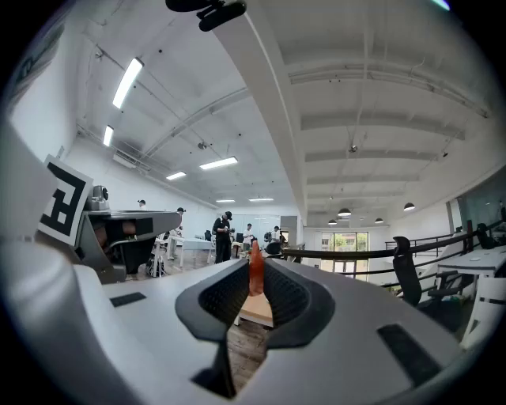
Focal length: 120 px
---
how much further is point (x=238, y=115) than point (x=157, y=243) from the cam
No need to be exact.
2 feet
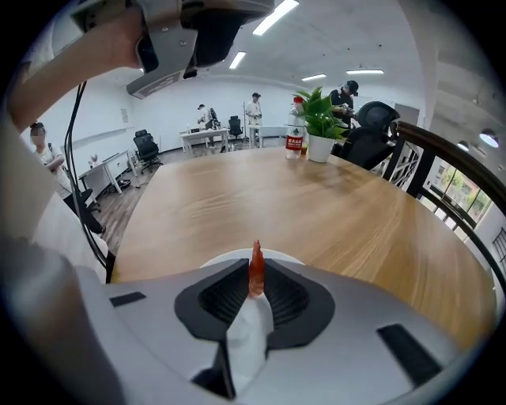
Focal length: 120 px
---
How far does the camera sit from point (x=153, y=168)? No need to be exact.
9 feet
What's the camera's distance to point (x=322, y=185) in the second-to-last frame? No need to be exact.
17 feet
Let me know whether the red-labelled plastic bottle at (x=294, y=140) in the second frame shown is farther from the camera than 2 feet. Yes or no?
No
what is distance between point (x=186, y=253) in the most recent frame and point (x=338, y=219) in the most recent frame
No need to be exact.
1 foot
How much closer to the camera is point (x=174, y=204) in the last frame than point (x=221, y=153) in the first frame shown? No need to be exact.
13 feet
